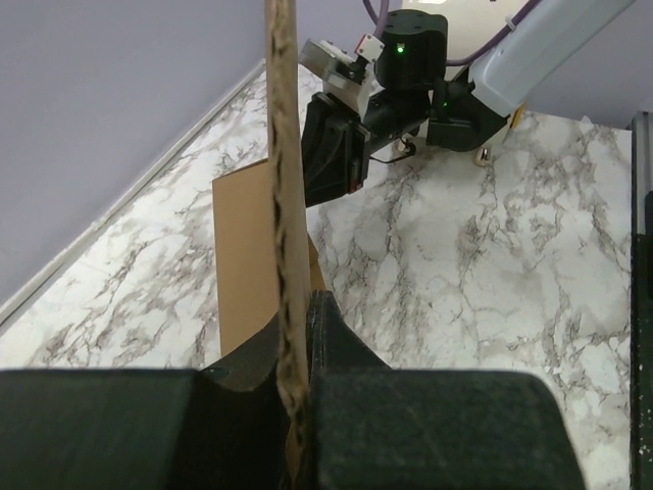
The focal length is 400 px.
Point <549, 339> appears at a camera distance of 46.5 centimeters.
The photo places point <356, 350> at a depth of 8.9 centimeters.
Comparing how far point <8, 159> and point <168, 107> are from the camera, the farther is point <168, 107>.
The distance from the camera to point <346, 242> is 56.3 centimeters.
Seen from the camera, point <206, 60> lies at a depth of 73.4 centimeters.
